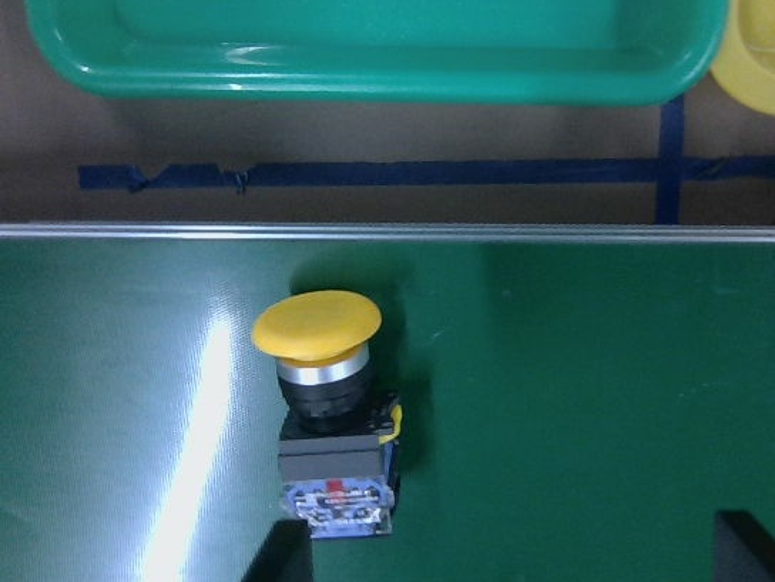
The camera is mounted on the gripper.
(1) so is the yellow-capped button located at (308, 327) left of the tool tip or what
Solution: Yes.
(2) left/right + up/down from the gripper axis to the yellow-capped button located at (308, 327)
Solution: 2.3 in left, 1.6 in up.
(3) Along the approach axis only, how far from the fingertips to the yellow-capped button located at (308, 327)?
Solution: 1.8 in.
